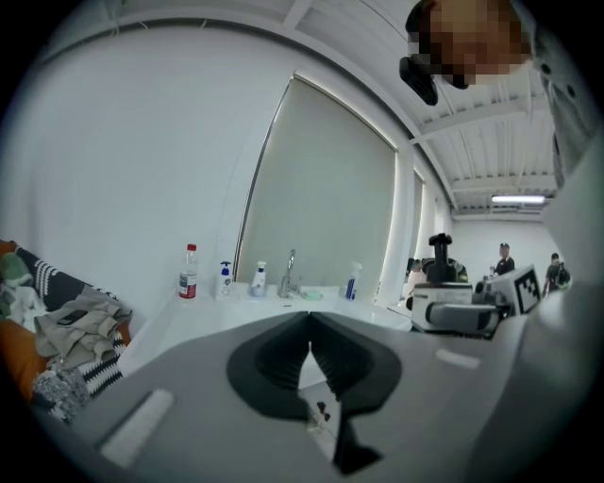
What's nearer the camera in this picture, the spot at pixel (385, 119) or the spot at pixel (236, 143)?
spot at pixel (236, 143)
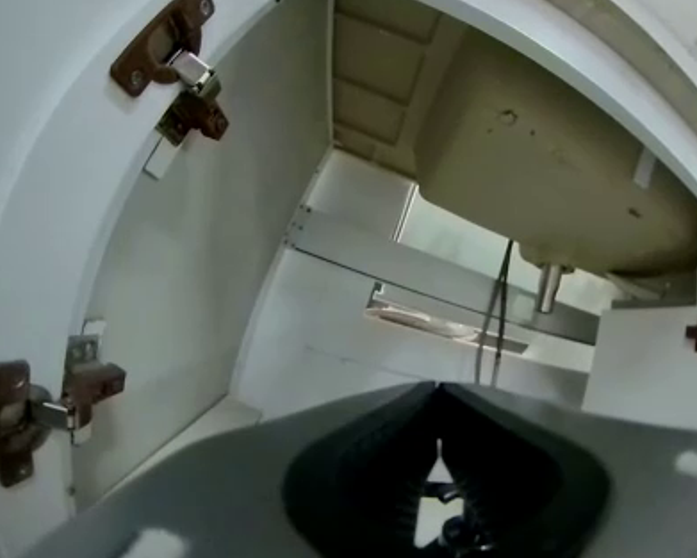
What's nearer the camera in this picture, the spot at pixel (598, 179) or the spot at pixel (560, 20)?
spot at pixel (560, 20)
